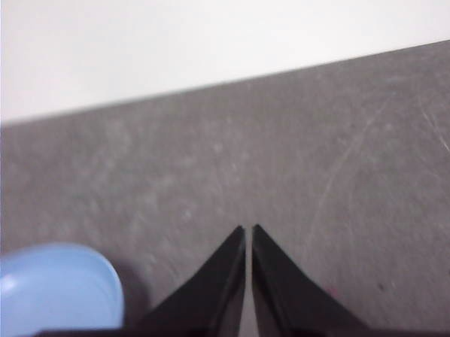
The distance separating the blue plate near (57, 288) from the fingertips is 256 mm.
